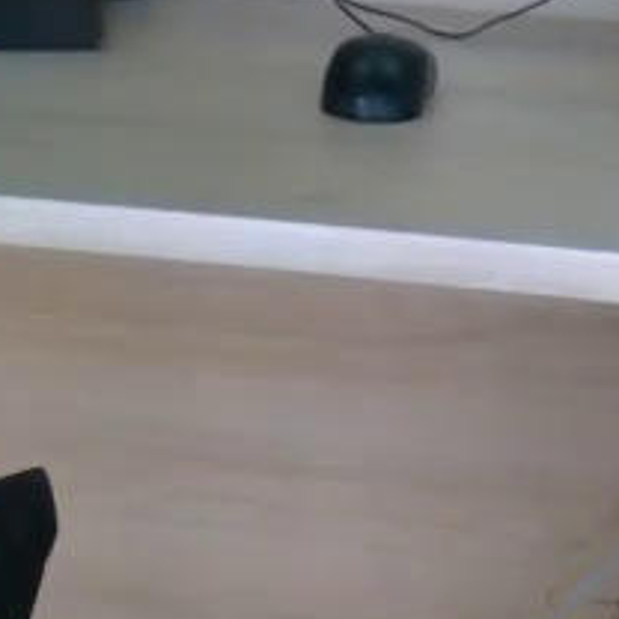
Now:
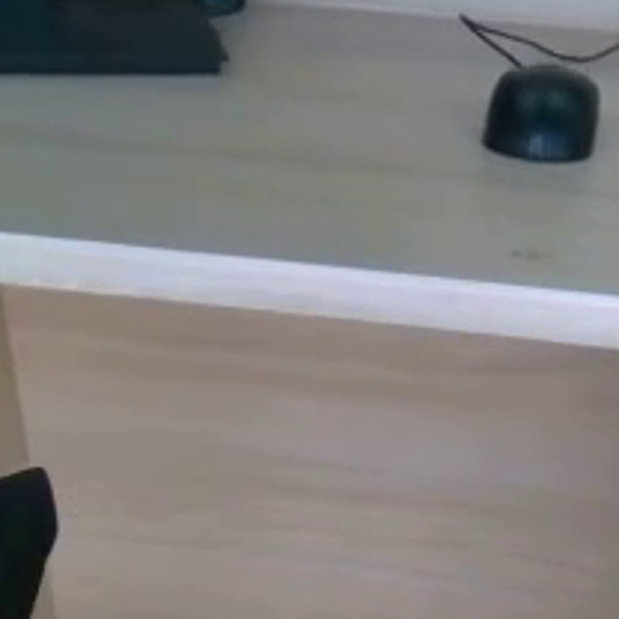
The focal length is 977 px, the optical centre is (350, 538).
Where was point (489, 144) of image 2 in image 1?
[326, 107]
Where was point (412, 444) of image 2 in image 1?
[333, 416]
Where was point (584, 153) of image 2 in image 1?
[414, 114]
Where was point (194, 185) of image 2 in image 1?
[30, 144]
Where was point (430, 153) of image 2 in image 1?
[267, 116]
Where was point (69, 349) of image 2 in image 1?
[2, 325]
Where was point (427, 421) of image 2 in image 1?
[346, 392]
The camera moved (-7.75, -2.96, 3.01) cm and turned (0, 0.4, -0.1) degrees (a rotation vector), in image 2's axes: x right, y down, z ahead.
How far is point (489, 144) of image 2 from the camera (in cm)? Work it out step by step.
In image 1: (326, 107)
Lens distortion: small
With the camera's turn undone = (326, 107) rotated by (0, -0.4, 0.1) degrees = (320, 107)
Shift in x = 320 − 489 = -169 px
Pixels from centre = 320 − 350 = -30 px
Depth = (focal length × move right − pixels from centre × move ahead) ÷ shift = (977 × (-7.75) − (-30) × 3.01) ÷ (-169) = (-7571.75 − (-90.3)) ÷ (-169) = -7481.45 ÷ (-169) = 44.3 cm
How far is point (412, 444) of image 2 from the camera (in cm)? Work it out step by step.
In image 1: (333, 416)
Lens distortion: small
With the camera's turn undone = (333, 416) rotated by (0, -0.4, 0.1) degrees = (326, 416)
Shift in x = 326 − 412 = -86 px
Pixels from centre = 326 − 350 = -24 px
Depth = (focal length × move right − pixels from centre × move ahead) ÷ shift = (977 × (-7.75) − (-24) × 3.01) ÷ (-86) = (-7571.75 − (-72.24)) ÷ (-86) = -7499.51 ÷ (-86) = 87.2 cm
